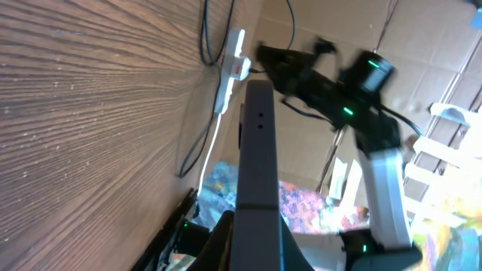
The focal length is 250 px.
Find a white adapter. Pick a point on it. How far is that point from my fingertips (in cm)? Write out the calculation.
Where the fingertips would meet: pixel (239, 222), depth ≈ 9.5 cm
White adapter: pixel (236, 63), depth ≈ 55.6 cm
Forward = object depth − fingertip depth = 55.6 − 9.5 = 46.1 cm
Right of the fingertips ≈ -1.0 cm
Down from the fingertips ≈ -19.8 cm
Distance = √(forward² + right² + down²) = √(46.1² + (-1.0)² + (-19.8)²) = 50.2 cm
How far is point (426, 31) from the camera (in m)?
0.85
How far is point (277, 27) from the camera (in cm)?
92.0
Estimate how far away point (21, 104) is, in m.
0.13
